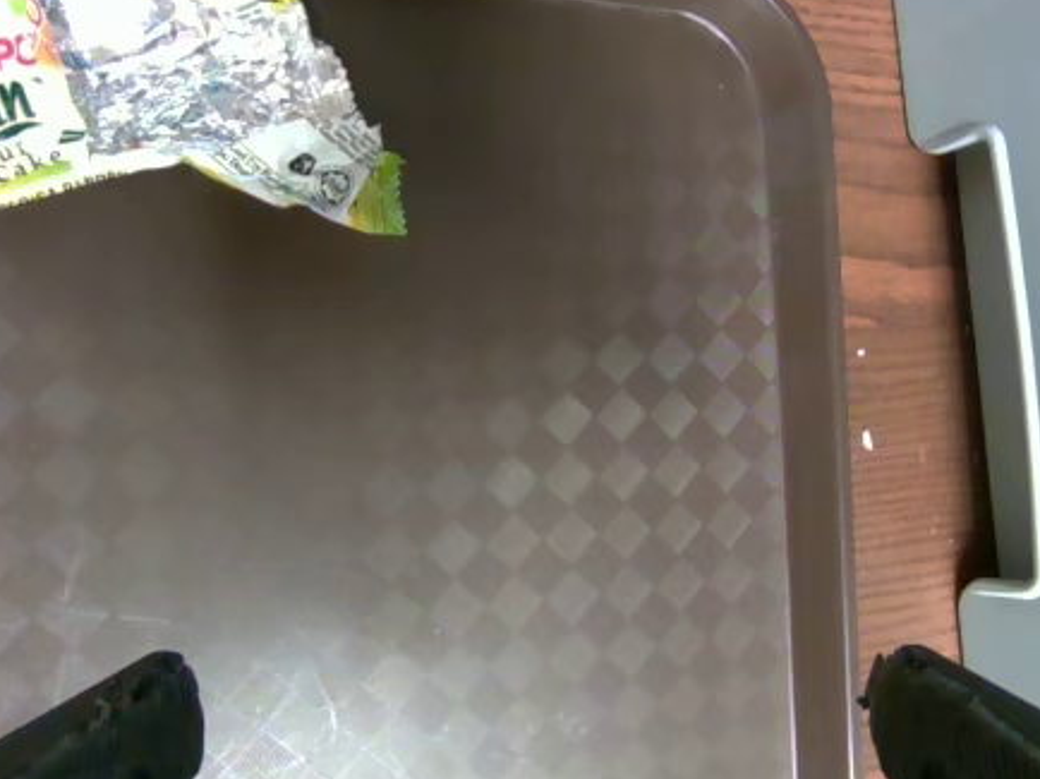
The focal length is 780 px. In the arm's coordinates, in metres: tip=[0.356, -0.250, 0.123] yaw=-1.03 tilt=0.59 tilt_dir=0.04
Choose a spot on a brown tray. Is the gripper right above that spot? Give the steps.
Brown tray: at (425, 473)
Spot straight below the gripper: (385, 559)
Error right in the image ≈ 0.011 m
Error up in the image ≈ 0.024 m
Image right, in the arm's axes = (cos(yaw), sin(yaw)) = (cos(-1.03), sin(-1.03)) = (0.515, -0.857)
Image up, in the arm's axes = (-sin(yaw), cos(yaw)) = (0.857, 0.515)
Move = error right · image right + error up · image up = 0.011 · (0.515, -0.857) + 0.024 · (0.857, 0.515) = (0.026, 0.003) m
Goal = tip + move = (0.356, -0.250) + (0.026, 0.003) = (0.382, -0.247) m
Length of the move = √(0.026² + 0.003²) = 0.026 m
Lined up (within 0.02 m)? 0.026 ≥ 0.02, so no
